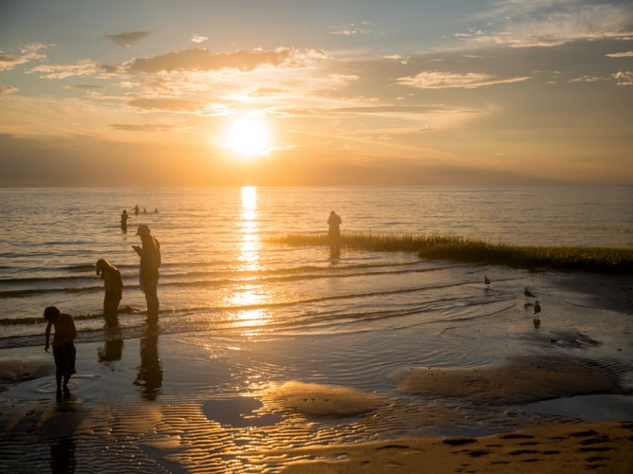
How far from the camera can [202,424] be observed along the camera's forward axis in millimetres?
8437

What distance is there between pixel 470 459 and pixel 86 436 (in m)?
5.49

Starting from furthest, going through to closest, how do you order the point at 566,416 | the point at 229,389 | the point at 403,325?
1. the point at 403,325
2. the point at 229,389
3. the point at 566,416

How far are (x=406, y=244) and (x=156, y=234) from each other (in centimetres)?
3100

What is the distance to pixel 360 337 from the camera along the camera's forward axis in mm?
14170

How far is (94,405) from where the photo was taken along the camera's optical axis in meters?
9.37

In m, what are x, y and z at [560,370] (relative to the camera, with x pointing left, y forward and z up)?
(-4.97, 10.91, -2.72)

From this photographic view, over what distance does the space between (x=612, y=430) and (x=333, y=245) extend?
2912 cm

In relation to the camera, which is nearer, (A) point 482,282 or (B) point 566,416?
(B) point 566,416

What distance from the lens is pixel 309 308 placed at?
1862cm

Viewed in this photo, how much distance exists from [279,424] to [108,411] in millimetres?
2955

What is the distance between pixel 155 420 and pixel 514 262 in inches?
887

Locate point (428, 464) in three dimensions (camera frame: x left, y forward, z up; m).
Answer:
(-1.36, 6.52, -2.77)

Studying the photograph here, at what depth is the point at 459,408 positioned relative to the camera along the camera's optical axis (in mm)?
8937

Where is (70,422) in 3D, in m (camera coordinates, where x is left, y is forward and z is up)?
(3.89, 8.61, -2.94)

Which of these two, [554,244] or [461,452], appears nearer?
[461,452]

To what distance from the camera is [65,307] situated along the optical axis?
63.6 ft

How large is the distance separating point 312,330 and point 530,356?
5.91 m

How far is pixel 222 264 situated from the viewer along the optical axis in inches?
1223

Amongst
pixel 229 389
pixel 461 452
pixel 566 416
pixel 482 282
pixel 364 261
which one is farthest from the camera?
pixel 364 261

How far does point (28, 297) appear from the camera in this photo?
2157 centimetres

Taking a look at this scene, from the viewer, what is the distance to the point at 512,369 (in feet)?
36.1
